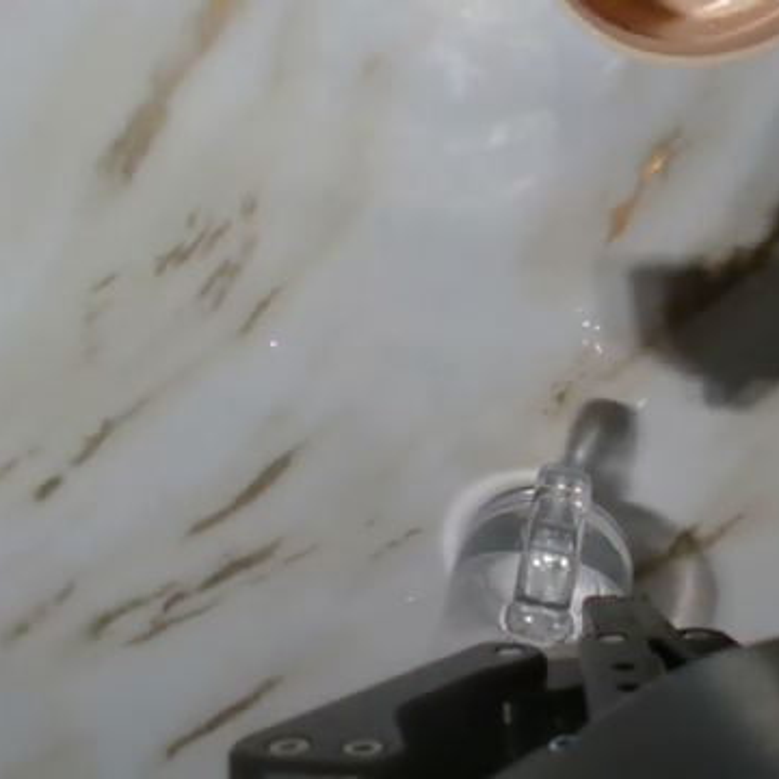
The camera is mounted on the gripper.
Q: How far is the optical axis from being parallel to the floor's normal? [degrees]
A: 28 deg.
